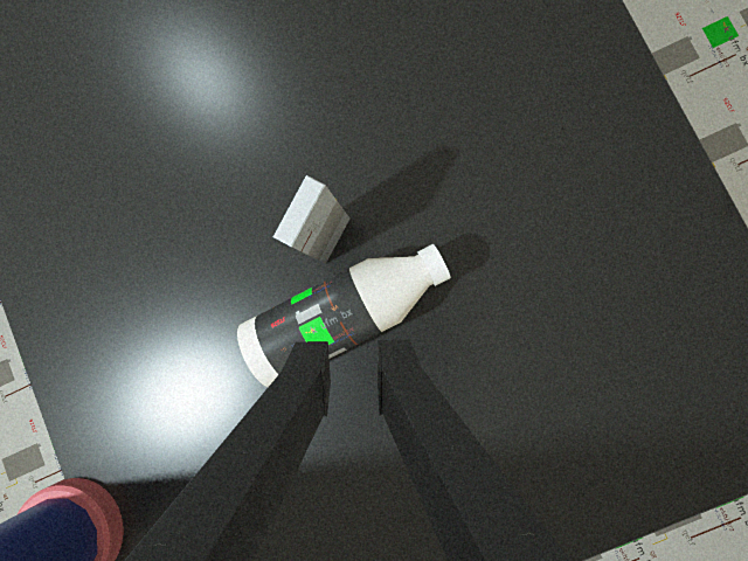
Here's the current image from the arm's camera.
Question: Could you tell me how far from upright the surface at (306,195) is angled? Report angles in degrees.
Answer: 90°

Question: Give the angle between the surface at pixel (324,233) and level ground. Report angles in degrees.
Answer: 90°

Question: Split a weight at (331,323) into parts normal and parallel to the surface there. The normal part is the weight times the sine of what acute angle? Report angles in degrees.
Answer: 78°

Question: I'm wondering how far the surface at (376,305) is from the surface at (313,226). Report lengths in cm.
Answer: 7cm

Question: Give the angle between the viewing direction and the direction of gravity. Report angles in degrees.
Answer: 7°

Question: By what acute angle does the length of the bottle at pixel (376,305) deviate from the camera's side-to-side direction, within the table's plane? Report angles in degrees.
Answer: 27°

